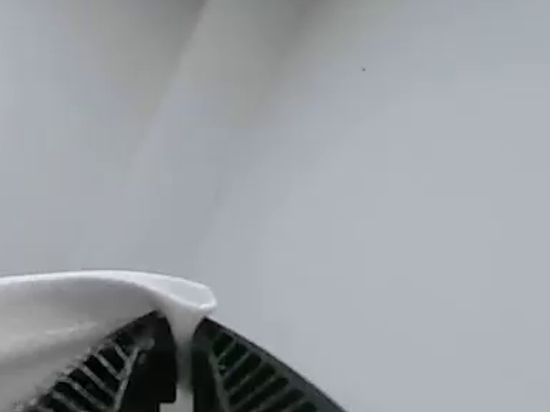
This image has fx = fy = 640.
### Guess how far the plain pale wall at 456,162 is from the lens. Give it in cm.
Around 116 cm

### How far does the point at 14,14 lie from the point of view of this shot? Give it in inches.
Around 96 in

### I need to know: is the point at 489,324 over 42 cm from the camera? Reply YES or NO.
YES

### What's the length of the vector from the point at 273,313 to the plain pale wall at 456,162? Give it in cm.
Around 55 cm

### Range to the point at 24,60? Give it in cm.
Around 242 cm

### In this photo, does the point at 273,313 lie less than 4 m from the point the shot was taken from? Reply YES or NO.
YES

